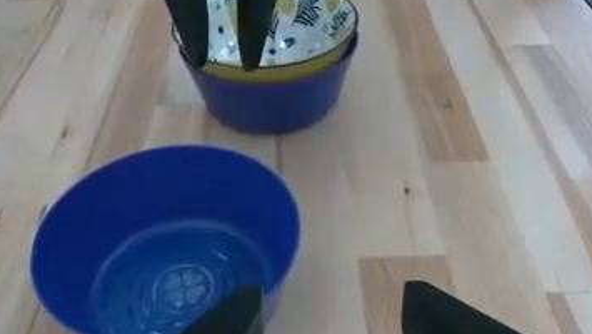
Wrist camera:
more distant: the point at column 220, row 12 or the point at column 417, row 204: The point at column 220, row 12.
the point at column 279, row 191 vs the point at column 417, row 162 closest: The point at column 279, row 191.
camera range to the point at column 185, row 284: 26.8 centimeters.
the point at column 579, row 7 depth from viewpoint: 49.0 centimeters.
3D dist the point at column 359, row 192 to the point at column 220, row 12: 17.4 centimeters.
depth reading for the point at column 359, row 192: 32.1 centimeters.
